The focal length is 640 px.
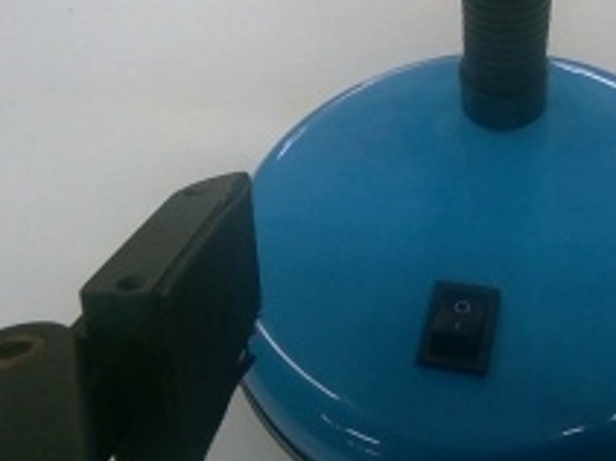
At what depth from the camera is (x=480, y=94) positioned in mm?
170

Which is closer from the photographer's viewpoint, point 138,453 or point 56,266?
point 138,453

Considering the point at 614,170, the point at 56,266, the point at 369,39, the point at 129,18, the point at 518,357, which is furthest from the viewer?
the point at 129,18

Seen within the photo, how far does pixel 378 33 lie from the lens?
255mm

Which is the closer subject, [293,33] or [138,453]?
[138,453]

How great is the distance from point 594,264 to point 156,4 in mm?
239

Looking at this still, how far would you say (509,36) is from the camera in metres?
0.154

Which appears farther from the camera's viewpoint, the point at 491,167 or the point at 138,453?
the point at 491,167

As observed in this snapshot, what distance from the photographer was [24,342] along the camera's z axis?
0.076 meters

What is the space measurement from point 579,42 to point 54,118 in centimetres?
20.4

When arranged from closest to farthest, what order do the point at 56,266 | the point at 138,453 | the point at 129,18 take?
the point at 138,453 → the point at 56,266 → the point at 129,18

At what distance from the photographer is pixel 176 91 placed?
0.258 metres

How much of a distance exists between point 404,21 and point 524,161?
0.116 m

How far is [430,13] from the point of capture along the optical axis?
0.257 m

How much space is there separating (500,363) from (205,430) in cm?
7.2

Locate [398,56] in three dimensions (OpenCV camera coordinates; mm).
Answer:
(35, -67, 243)

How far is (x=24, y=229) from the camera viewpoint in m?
0.226

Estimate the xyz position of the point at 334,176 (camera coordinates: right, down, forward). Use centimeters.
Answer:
(0.8, -1.5, 17.6)

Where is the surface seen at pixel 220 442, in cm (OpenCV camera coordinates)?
(-2.1, 5.2, 16.3)

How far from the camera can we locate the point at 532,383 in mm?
128

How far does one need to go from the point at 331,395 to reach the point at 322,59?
0.153 metres

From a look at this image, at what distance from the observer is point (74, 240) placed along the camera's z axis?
0.716ft

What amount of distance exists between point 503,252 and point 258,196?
0.225 ft
